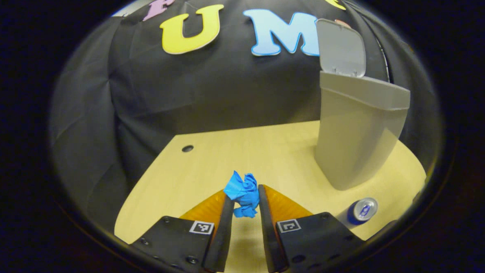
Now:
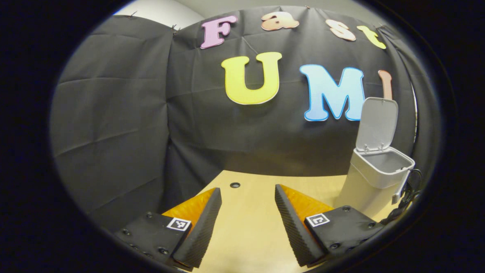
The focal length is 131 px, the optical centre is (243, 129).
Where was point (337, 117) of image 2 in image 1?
[292, 51]
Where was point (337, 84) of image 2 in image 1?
[287, 23]
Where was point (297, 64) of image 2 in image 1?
[241, 11]
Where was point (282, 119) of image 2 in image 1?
[226, 60]
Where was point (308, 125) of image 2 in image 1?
[258, 62]
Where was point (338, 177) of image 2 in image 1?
[310, 123]
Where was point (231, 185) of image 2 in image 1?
[183, 150]
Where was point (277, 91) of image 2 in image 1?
[217, 34]
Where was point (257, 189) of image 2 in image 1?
[213, 147]
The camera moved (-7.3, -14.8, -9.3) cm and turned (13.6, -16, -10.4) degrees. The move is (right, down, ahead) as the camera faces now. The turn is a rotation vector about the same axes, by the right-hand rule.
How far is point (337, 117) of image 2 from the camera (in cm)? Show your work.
Same point in image 1: (292, 51)
Lens distortion: too large to triangulate
Depth by eye ≈ 52.9 cm
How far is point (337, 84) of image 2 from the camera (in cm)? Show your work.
Same point in image 1: (287, 23)
Lens distortion: too large to triangulate
Depth by eye ≈ 51.2 cm
